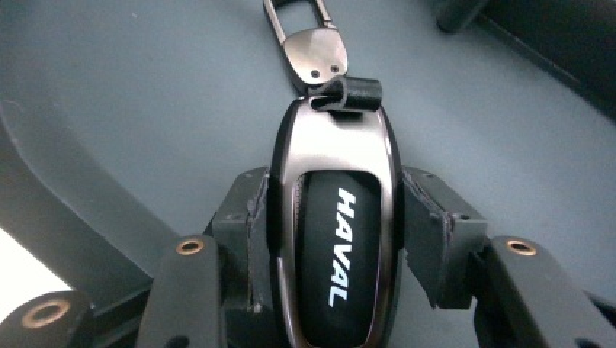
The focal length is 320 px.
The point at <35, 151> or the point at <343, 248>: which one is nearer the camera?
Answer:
Between the point at <35, 151> and the point at <343, 248>, the one closer to the camera is the point at <343, 248>.
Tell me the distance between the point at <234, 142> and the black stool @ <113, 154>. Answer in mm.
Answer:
I can't spot any black stool.
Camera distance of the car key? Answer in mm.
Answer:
In this image, the depth of the car key is roughly 85 millimetres.
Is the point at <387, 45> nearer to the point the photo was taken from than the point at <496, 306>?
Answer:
no
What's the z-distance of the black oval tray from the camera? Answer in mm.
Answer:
I don't see a black oval tray.
